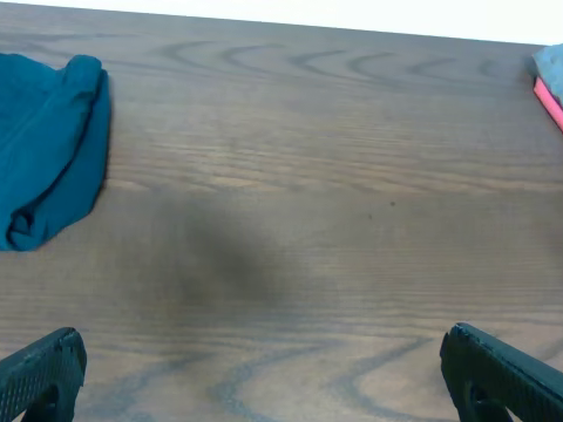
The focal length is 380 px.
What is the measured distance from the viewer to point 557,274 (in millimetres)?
463

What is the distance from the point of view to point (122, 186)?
1.387 feet

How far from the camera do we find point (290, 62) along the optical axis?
1.928 feet

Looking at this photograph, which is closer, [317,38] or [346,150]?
[346,150]

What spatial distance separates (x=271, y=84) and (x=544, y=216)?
0.409 metres

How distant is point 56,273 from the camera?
0.359m

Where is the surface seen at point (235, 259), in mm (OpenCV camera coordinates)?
(-49, 51, 399)

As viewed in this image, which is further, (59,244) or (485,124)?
(485,124)

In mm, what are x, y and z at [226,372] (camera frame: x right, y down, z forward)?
(-49, 145, 340)

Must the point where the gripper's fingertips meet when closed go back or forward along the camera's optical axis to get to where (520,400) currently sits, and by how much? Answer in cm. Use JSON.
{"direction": "back", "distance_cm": 2.5}

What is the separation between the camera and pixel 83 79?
0.425m

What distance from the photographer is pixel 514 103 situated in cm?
62.9

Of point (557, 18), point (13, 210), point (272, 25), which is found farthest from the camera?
point (557, 18)

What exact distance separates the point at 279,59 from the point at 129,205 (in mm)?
333

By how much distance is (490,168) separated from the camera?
1.774 ft

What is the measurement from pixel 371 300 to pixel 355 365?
6.9 centimetres

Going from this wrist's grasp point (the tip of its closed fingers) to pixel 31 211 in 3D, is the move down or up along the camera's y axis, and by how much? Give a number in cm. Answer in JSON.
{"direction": "up", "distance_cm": 3.3}

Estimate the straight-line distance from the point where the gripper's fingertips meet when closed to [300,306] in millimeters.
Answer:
298

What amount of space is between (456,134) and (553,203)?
0.509 feet

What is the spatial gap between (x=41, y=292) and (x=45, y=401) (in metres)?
0.321

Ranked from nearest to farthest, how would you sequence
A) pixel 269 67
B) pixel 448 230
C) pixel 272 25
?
pixel 448 230, pixel 269 67, pixel 272 25

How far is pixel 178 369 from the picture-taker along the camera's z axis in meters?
0.334

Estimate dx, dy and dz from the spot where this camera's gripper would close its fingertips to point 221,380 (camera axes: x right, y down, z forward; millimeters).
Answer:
(-49, 117, 240)

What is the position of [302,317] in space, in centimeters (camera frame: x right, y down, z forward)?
(2.0, 10.5, 37.9)

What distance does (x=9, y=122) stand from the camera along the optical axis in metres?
0.407

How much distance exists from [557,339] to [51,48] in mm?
730
